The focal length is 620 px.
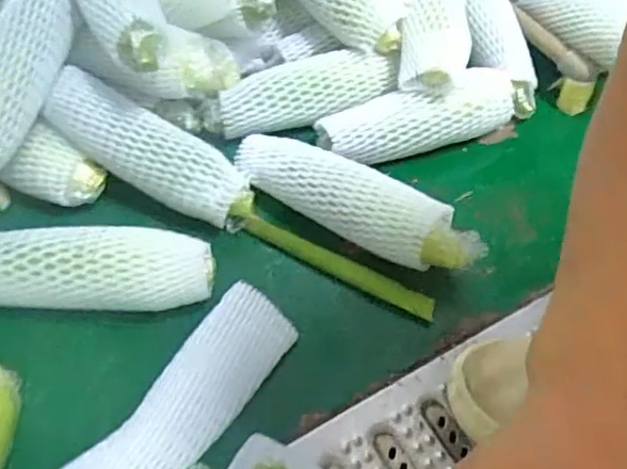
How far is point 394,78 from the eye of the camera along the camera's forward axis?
0.668 meters

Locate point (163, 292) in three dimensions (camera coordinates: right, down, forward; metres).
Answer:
(-0.125, 0.049, 0.518)

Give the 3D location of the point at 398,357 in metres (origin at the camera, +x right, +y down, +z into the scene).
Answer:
(0.076, 0.110, 0.555)

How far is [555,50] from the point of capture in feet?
2.298

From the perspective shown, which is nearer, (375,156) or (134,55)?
(134,55)

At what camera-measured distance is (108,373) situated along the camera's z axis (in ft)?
1.675

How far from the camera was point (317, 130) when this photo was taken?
64.8 centimetres

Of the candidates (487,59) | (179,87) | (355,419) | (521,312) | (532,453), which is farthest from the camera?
(487,59)

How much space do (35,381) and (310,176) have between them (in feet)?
0.947

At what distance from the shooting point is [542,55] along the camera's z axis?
714 millimetres

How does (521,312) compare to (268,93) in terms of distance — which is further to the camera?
(268,93)

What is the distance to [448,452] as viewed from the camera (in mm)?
474

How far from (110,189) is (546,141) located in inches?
18.70

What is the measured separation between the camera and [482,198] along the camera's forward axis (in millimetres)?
627

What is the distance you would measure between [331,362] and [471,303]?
13.8 centimetres

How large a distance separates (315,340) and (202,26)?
0.345 m

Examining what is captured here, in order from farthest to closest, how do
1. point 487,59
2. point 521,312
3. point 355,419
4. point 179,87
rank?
point 487,59 > point 179,87 > point 521,312 > point 355,419

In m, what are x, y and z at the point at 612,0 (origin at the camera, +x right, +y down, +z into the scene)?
(0.386, -0.302, 0.800)

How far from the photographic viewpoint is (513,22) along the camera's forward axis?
725 millimetres

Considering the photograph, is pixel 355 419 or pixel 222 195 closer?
pixel 355 419

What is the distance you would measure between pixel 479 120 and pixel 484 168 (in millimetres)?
57

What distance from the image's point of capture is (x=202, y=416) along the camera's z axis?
47.6 centimetres

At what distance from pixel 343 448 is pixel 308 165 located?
251 mm
